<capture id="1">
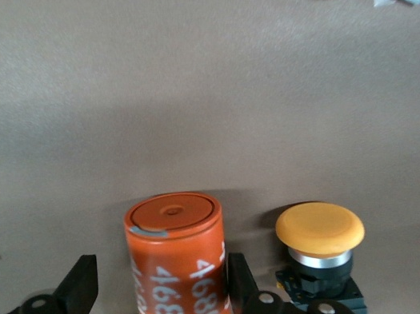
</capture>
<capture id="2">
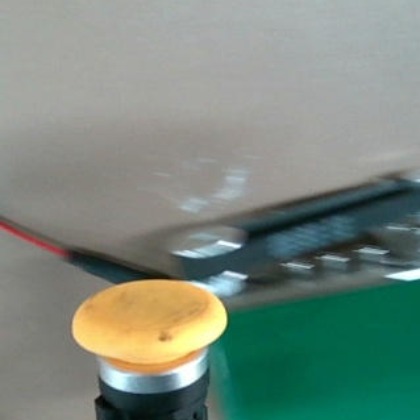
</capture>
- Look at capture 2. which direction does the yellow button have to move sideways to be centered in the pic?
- Right.
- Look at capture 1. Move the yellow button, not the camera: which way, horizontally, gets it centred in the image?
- Left.
